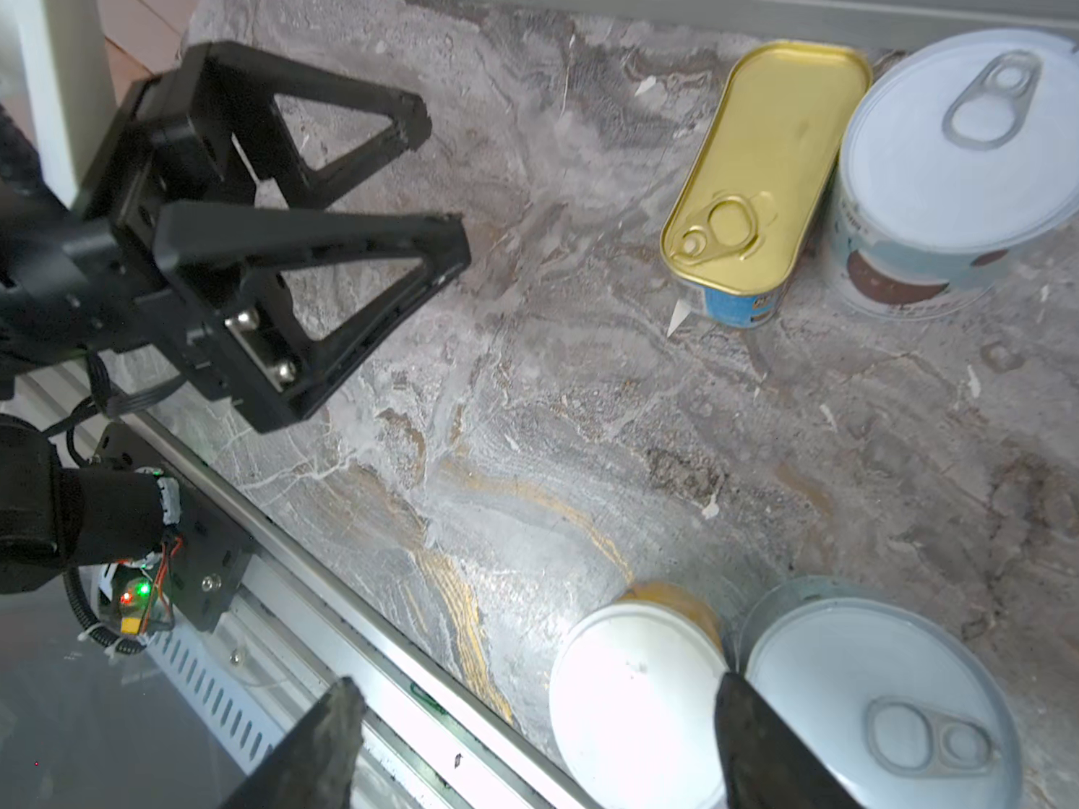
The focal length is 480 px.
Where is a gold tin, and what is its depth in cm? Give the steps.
Pixel: (796, 88)
Edges: (701, 149), (820, 200)
Apparent size = √((820 - 701)² + (200 - 149)²) = 129 px
True size ≈ 5.3 cm
Depth = focal length · true size / apparent size = 480 · 5.3 / 129 = 19.7 cm
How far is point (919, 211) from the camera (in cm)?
16.6
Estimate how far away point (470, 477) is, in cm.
28.6
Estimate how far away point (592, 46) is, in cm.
29.5
